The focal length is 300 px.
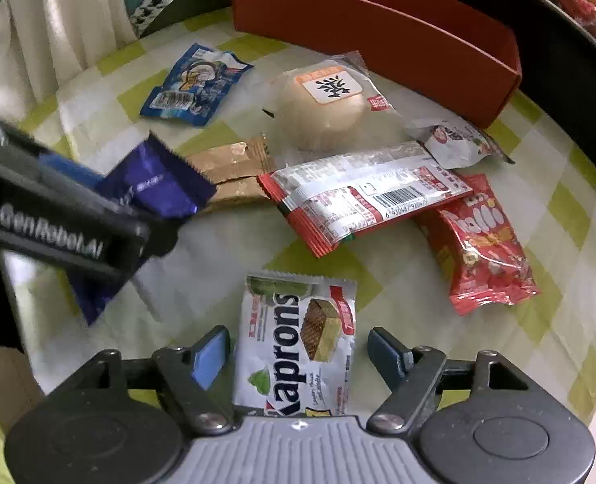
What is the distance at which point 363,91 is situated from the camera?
0.177m

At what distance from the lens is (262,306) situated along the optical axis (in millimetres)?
128

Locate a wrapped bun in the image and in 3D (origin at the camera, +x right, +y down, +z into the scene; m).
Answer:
(329, 110), at (0.019, -0.080, 0.172)

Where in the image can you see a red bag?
[485, 244]

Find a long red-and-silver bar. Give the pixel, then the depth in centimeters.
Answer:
(361, 191), 15.5 centimeters

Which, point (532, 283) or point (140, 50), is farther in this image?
point (140, 50)

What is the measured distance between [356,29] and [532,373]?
292 millimetres

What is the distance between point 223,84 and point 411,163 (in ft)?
0.501

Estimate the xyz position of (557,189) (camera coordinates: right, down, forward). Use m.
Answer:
(0.247, -0.057, 0.209)

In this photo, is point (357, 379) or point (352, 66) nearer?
point (357, 379)

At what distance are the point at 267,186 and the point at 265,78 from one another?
13.4 centimetres

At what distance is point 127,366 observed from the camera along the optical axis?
0.262 ft

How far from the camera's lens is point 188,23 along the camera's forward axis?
0.270 metres

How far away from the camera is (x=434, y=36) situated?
0.170m

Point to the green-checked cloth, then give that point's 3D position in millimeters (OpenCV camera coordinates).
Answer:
[199,256], at (-58, 8, 172)

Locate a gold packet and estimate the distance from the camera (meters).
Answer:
(231, 171), 0.180 meters

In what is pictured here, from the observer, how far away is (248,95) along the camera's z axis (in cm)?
22.3

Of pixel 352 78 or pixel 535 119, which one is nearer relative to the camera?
pixel 352 78

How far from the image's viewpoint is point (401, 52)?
20.0 centimetres

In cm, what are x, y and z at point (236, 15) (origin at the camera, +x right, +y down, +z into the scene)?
(-6.2, -23.0, 23.8)

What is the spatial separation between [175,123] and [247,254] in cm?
12.1

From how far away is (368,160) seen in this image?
17.6 centimetres
